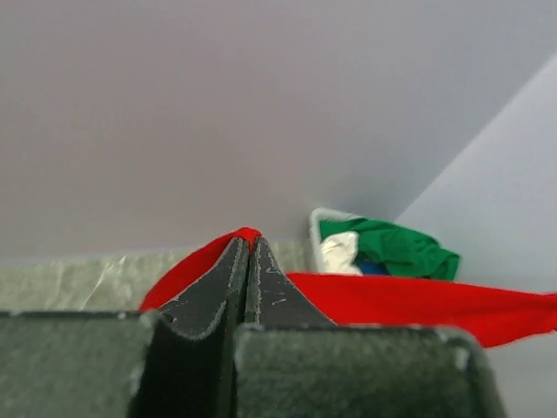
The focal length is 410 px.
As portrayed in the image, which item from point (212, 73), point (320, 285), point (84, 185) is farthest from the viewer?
point (84, 185)

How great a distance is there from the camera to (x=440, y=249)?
869 mm

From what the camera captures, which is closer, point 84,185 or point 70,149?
point 70,149

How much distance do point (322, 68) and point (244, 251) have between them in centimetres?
50.2

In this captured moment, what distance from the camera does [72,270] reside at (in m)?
0.682

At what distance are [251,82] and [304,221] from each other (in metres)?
0.424

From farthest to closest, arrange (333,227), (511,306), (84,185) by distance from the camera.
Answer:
(333,227)
(84,185)
(511,306)

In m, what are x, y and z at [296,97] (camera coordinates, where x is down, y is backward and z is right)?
(-0.165, -0.602, 0.026)

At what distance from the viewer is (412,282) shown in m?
0.355

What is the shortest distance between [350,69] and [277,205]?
1.032 ft

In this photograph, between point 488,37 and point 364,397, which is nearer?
point 364,397

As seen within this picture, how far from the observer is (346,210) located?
0.943 metres

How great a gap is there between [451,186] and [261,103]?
564 millimetres

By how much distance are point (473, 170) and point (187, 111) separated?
65.8 cm

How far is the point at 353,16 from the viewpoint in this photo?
0.523 m

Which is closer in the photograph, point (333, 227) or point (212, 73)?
point (212, 73)

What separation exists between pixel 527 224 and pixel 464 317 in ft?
1.646

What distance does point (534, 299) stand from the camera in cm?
39.2

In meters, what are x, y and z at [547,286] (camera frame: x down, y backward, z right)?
(0.147, -0.786, 0.510)

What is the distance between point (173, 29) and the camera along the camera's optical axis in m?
0.448

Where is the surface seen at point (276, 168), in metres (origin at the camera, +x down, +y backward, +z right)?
(-0.071, -0.721, -0.004)

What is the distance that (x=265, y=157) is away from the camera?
687 mm

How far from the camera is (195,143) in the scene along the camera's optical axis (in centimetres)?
60.0
